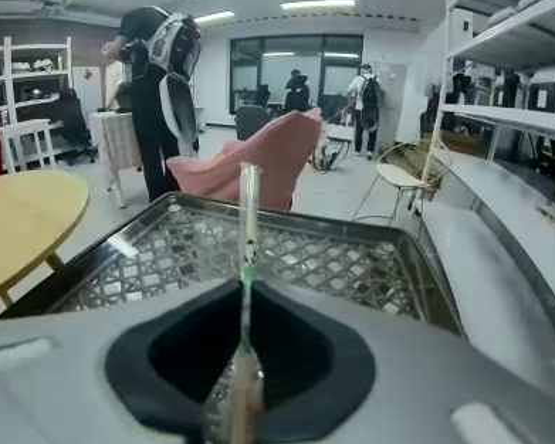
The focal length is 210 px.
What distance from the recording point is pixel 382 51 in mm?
3195

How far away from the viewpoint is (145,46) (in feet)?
2.762

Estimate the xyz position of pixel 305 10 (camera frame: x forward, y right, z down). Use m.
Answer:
(2.926, 0.720, -4.103)

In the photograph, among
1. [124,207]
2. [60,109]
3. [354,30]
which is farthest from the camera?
[354,30]

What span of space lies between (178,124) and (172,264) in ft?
3.456

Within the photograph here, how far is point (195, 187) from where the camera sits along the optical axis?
94.3 centimetres

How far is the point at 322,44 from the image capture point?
11.812 feet

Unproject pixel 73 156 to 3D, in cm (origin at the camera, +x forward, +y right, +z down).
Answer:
(231.2, -317.3, -85.5)

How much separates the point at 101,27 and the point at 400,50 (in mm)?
5885

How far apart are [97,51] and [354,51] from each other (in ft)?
17.281

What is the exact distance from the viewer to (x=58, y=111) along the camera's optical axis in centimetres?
182.6

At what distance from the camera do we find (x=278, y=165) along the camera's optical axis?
2.830 feet

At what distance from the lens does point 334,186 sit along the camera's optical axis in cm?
237.3

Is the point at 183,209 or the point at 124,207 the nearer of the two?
the point at 183,209

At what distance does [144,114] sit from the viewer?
106.2cm

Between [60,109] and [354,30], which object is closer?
[60,109]

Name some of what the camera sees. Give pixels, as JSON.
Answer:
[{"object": "thin spoon", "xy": [246, 237]}, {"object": "metal mesh basket", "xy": [332, 253]}]

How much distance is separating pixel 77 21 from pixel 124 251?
184.13 inches
